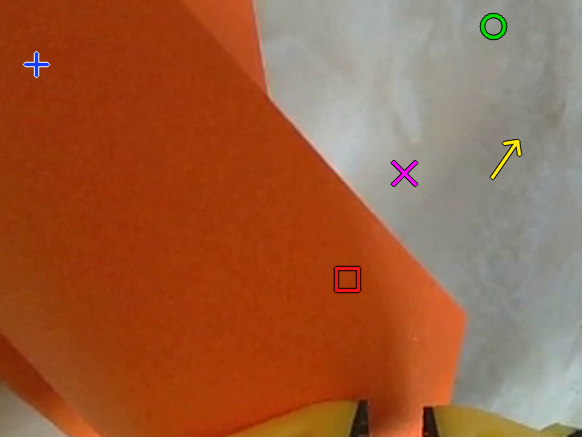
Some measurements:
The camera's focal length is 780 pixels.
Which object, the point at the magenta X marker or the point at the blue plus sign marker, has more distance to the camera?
The point at the magenta X marker is farther.
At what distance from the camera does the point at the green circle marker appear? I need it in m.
0.175 m or so.
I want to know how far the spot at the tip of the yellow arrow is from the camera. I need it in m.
I'd estimate 0.202 m.
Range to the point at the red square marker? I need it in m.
Looks like 0.089 m.
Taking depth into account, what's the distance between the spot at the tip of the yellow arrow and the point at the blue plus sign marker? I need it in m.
0.153 m
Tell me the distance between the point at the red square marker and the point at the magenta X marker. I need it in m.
About 0.073 m, straight-line.
